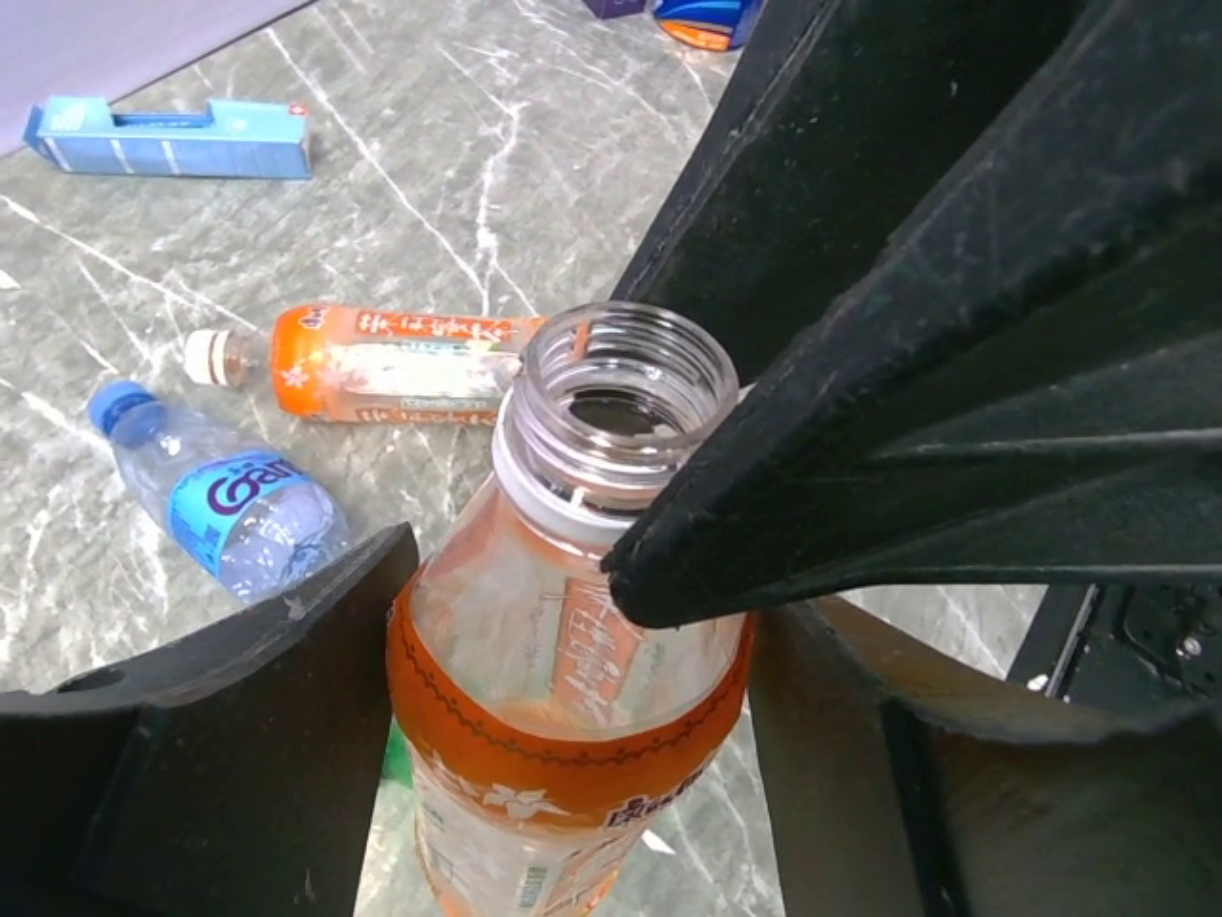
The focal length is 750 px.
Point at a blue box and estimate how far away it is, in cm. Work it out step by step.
Position in the image: (168, 138)
Edges: (166, 177), (168, 112)
Size in pixels = √((168 - 166)² + (177 - 112)²) = 65 px
True size ≈ 4.2 cm
Depth = focal length · true size / size in pixels = 750 · 4.2 / 65 = 48.5 cm
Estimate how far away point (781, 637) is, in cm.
11.1
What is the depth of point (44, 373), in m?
0.43
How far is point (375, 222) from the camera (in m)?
0.52
